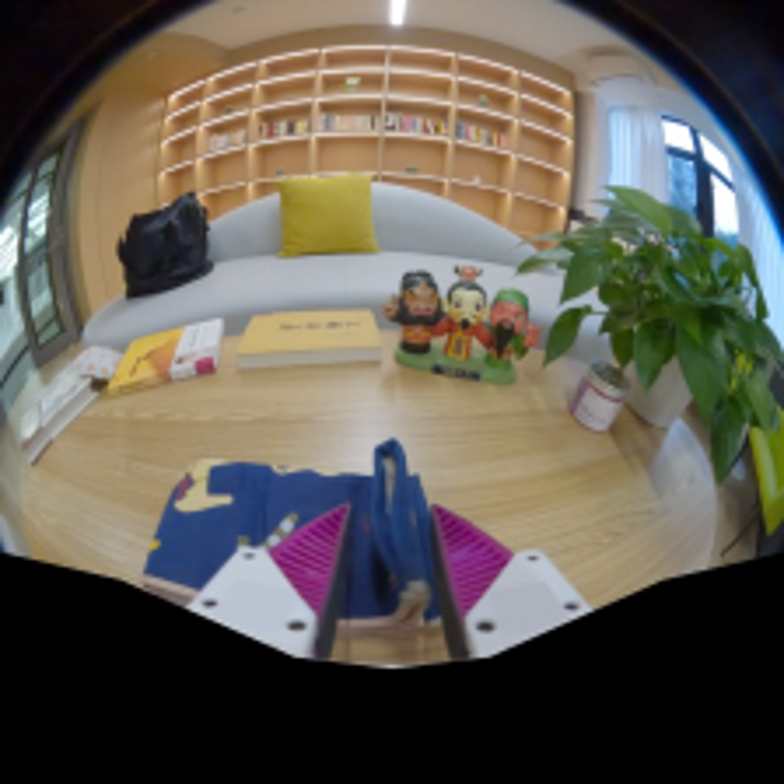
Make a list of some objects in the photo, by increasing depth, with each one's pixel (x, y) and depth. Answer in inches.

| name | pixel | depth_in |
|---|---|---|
| white jar | [600, 393] | 12.4 |
| colorful figurine | [509, 309] | 14.6 |
| colorful figurine | [418, 309] | 15.1 |
| yellow and white book | [180, 351] | 15.2 |
| colorful figurine | [463, 327] | 15.5 |
| yellow and white book | [274, 337] | 16.4 |
| black leather bag | [162, 250] | 28.2 |
| yellow pillow | [327, 215] | 42.0 |
| grey sofa | [414, 229] | 48.2 |

